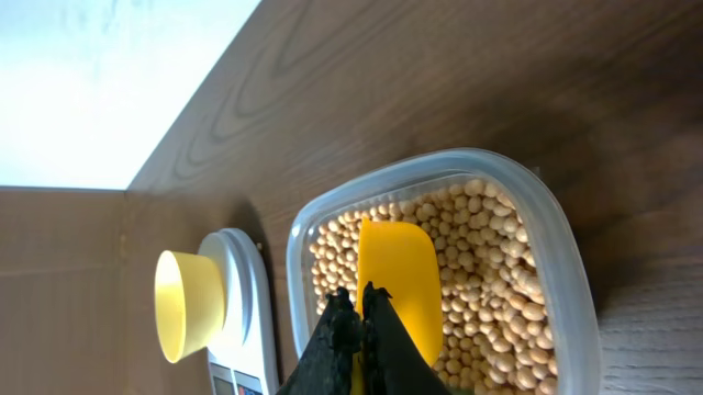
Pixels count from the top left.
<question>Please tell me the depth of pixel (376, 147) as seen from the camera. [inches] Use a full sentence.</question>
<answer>Looking through the camera, pixel (376, 147) is about 11 inches away.</answer>
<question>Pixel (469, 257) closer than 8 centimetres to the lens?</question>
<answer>Nope.</answer>
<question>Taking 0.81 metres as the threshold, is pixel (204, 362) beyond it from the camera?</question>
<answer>Nope.</answer>
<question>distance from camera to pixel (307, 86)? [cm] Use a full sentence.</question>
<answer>The camera sees pixel (307, 86) at a depth of 35 centimetres.</answer>
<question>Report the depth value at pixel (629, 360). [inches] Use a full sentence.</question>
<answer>Pixel (629, 360) is at a depth of 6 inches.</answer>
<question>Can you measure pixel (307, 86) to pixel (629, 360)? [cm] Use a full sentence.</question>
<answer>The direct distance between pixel (307, 86) and pixel (629, 360) works out to 31 centimetres.</answer>
